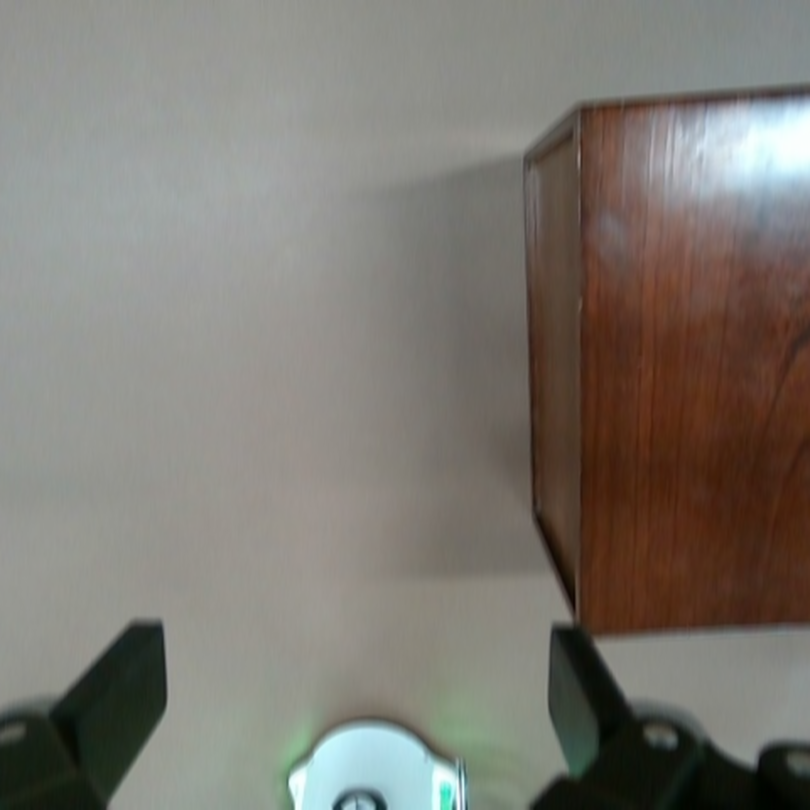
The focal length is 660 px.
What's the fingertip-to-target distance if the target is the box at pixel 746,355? 0.340 m
